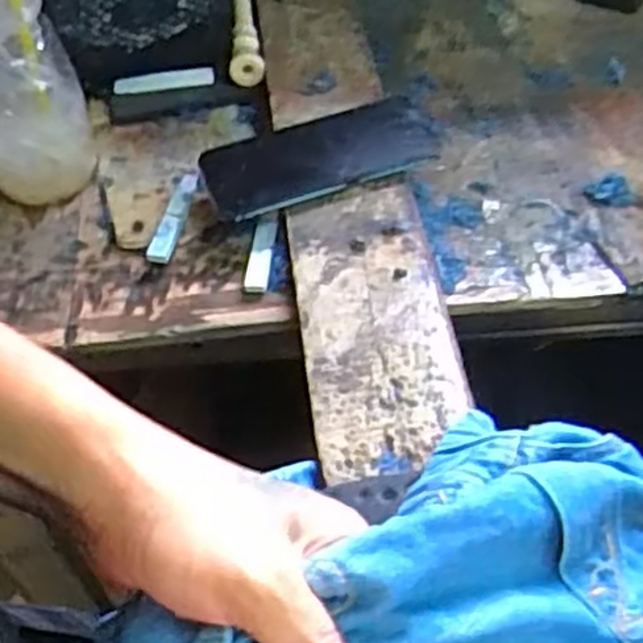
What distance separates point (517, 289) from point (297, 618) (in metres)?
0.351

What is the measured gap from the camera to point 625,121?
2.261 ft

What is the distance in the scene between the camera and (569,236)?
0.608m

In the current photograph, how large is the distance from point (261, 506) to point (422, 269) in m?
0.289

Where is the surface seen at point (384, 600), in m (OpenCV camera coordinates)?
(0.022, 0.097, 0.293)

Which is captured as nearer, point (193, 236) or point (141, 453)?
point (141, 453)

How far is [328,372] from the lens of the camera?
0.515 meters

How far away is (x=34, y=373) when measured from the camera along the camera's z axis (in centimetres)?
31.8

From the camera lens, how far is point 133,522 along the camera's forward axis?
0.295m

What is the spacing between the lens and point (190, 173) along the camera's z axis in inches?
26.16

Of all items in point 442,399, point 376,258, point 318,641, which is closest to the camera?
point 318,641

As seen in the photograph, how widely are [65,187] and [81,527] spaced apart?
1.335 feet

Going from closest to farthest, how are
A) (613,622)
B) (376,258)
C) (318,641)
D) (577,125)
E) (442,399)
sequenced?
(318,641), (613,622), (442,399), (376,258), (577,125)

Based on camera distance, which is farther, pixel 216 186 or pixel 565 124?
pixel 565 124

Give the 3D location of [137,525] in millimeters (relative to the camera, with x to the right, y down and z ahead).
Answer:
(-63, 70, 294)

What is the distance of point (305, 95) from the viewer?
68.0cm

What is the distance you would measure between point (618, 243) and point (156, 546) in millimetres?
433

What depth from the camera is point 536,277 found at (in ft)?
1.915

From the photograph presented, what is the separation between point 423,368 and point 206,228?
21.4cm

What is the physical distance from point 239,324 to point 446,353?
0.146 metres

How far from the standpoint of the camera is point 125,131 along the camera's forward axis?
712 mm

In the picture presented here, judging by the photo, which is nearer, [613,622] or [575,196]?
[613,622]

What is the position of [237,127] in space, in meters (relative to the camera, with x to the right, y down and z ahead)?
(-0.069, -0.161, 0.705)
